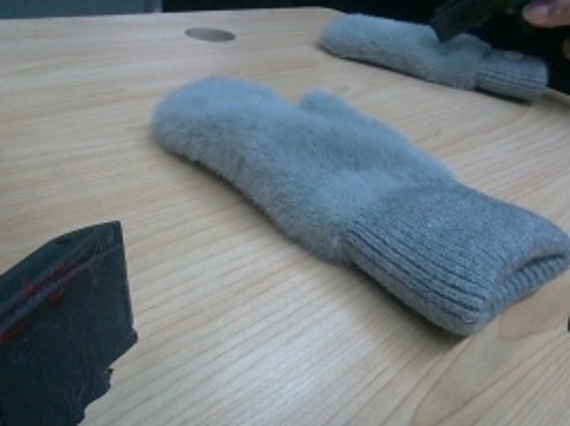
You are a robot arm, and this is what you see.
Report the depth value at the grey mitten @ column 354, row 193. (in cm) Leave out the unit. 20.6
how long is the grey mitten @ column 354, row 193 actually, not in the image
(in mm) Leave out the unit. 211
